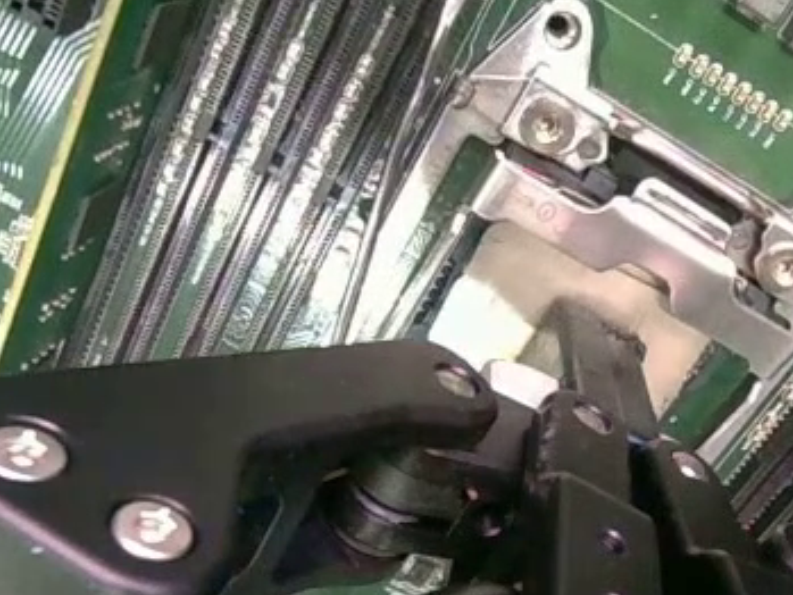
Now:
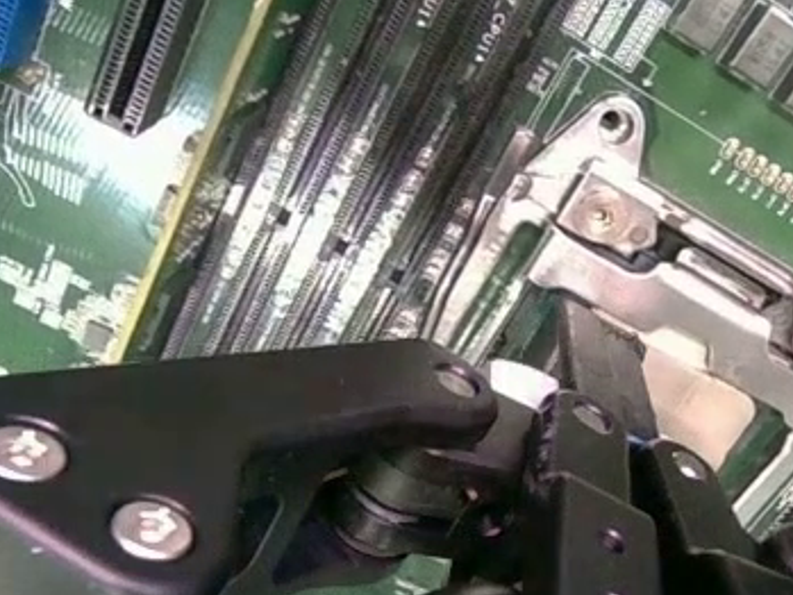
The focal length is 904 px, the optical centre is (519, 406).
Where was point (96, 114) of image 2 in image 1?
[15, 9]
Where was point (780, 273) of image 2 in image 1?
[739, 189]
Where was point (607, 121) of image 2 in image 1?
[554, 26]
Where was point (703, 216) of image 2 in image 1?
[655, 128]
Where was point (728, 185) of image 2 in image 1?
[682, 95]
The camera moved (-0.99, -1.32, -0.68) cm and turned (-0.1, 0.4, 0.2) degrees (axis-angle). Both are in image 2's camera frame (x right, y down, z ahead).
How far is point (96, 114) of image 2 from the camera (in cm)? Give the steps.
Same point in image 1: (15, 9)
Lens distortion: too large to triangulate
Depth by eye ≈ 13.3 cm
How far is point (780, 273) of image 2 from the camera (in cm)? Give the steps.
Same point in image 1: (739, 189)
Lens distortion: small
With the camera's turn undone = (739, 189) rotated by (0.1, -0.4, -0.2) degrees = (732, 187)
Parallax in y = 187 - 273 = -86 px
Pixels from centre = 187 - 406 = -219 px
Depth = (focal length · move down - pixels from centre · move ahead) / parallax = (904 · (-1.32) - (-219) · (-0.68)) / (-86) = (-1193.28 - 148.92) / (-86) = -1342.2 / (-86) = 15.6 cm
